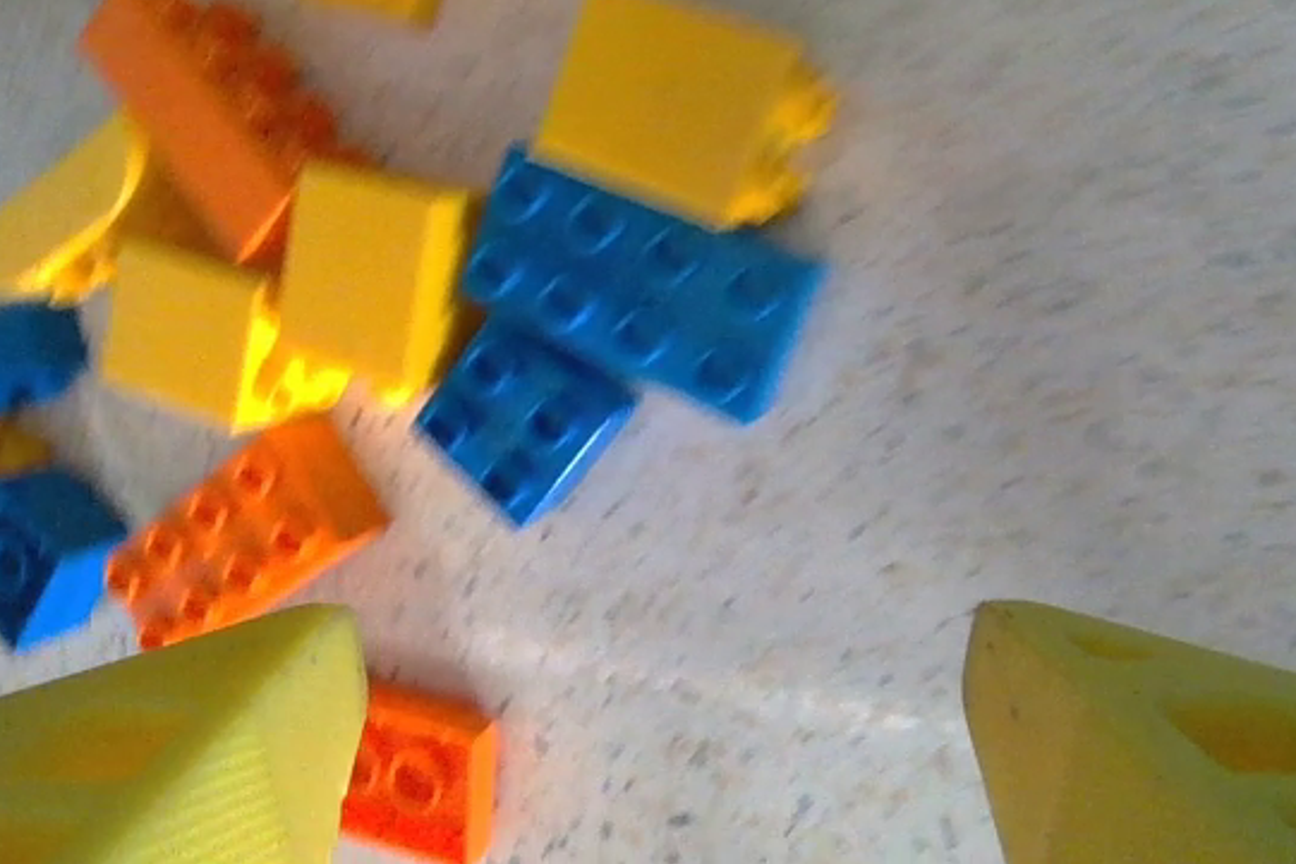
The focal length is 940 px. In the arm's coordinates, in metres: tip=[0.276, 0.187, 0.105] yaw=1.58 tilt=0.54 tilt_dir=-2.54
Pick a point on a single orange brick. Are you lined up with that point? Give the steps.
Single orange brick: at (418, 771)
Where the gripper would land: (817, 468)
Error right in the picture ≈ -0.086 m
Error up in the picture ≈ -0.070 m
Picture right, in the arm's axes = (cos(yaw), sin(yaw)) = (cos(1.58), sin(1.58)) = (-0.009, 1.000)
Picture up, in the arm's axes = (-sin(yaw), cos(yaw)) = (-1.000, -0.009)
Move = error right × picture right + error up × picture up = -0.086 × (-0.009, 1.000) + (-0.070) × (-1.000, -0.009) = (0.071, -0.085) m
Goal = tip + move = (0.276, 0.187) + (0.071, -0.085) = (0.347, 0.102) m
Distance to move = √(0.071² + (-0.085)²) = 0.111 m
Lined up (within 0.02 m)? 0.111 ≥ 0.02, so no
